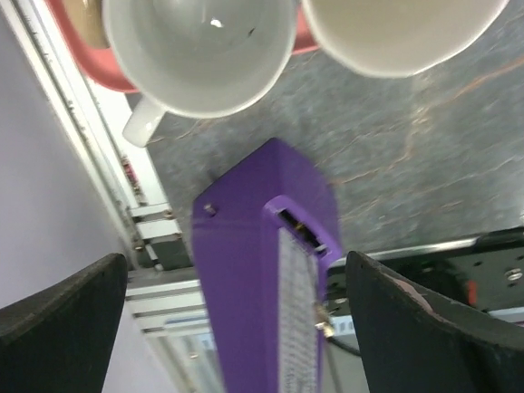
quick check: the pink tray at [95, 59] left or right of the tool tip
left

Would the pink tray remain out ahead of the end effector after it moves 400 mm forward?
no

